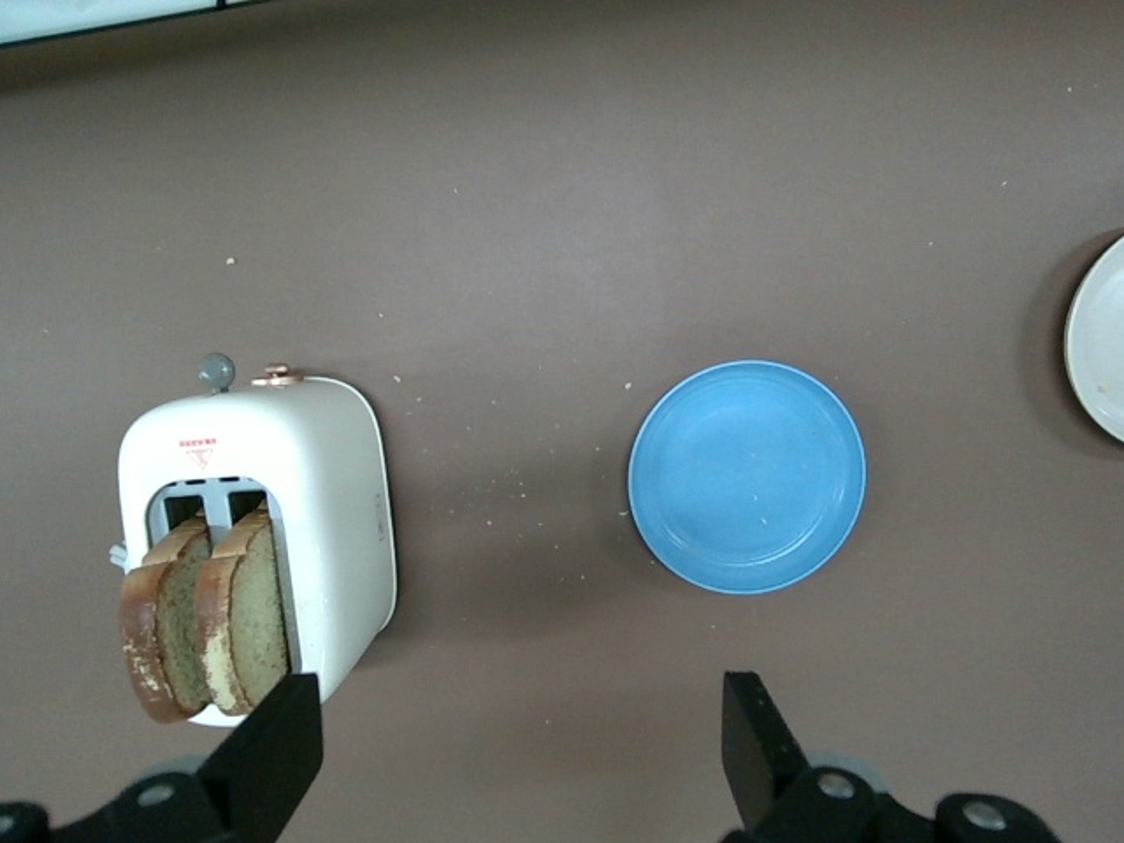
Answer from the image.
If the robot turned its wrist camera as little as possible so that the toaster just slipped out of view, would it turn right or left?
Right
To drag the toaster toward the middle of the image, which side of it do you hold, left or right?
Right
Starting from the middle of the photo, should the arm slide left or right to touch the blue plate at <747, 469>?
Right
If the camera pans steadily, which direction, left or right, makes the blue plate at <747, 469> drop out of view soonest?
Left
